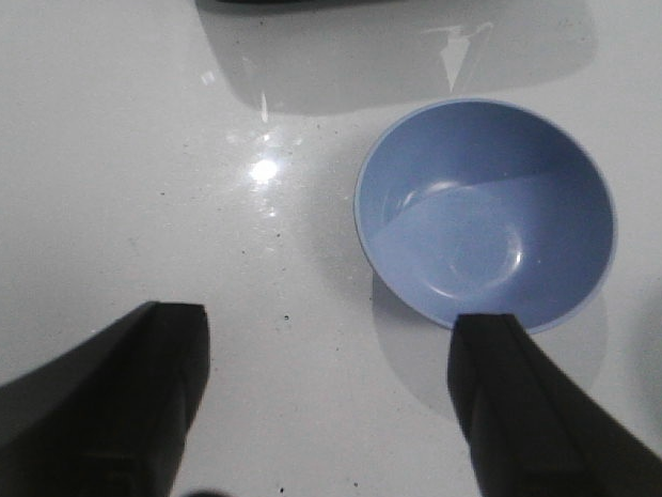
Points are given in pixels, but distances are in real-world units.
point (245,72) → point (473,138) length = 168 mm
point (473,138) or point (324,87) farther away = point (324,87)
range point (616,189) to point (324,87) = 203 mm
true distance point (644,313) to point (479,211) = 108 mm
camera range to point (245,72) = 367 mm
sensor-to-point (616,189) distance = 331 mm
